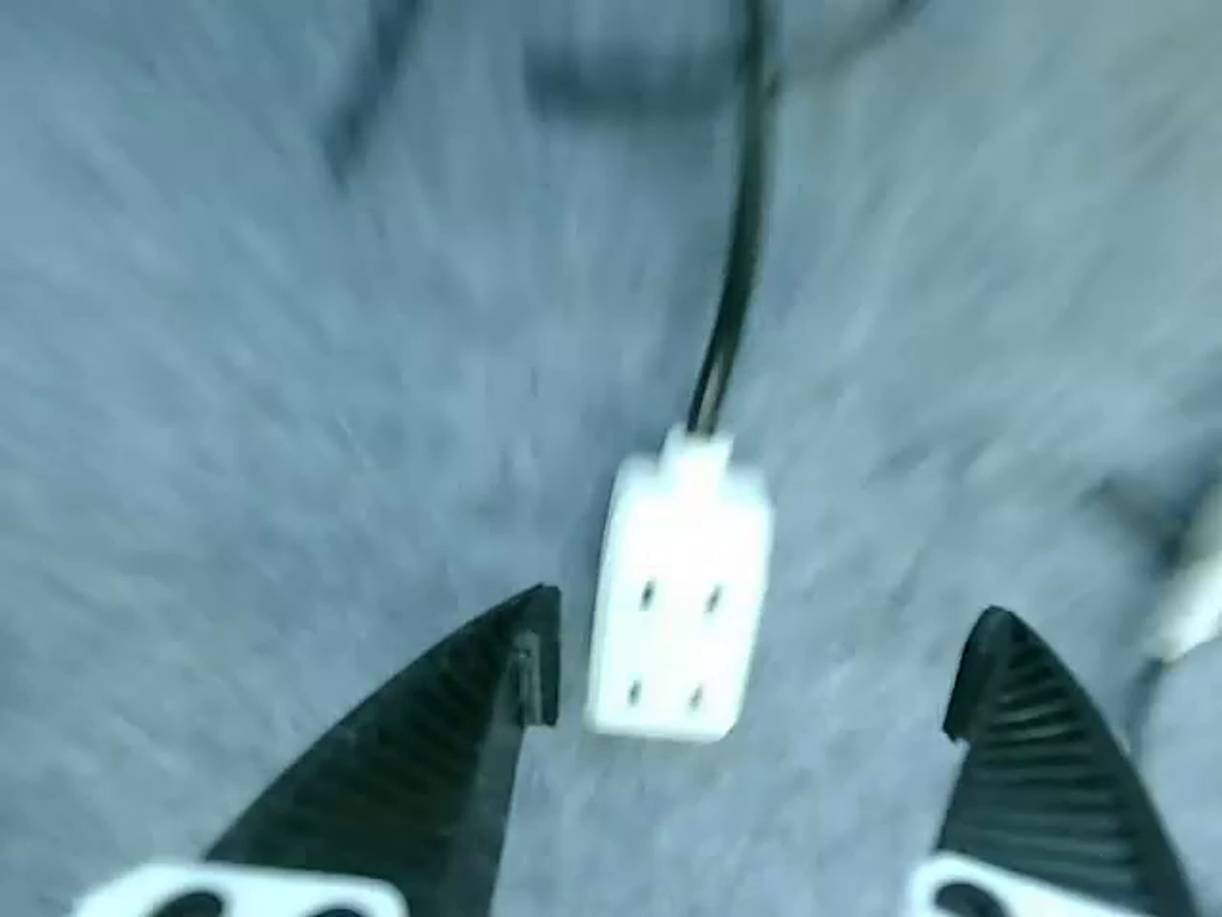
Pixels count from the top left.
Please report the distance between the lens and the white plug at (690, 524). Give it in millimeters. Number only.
156
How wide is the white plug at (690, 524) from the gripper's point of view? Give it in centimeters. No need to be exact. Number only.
3
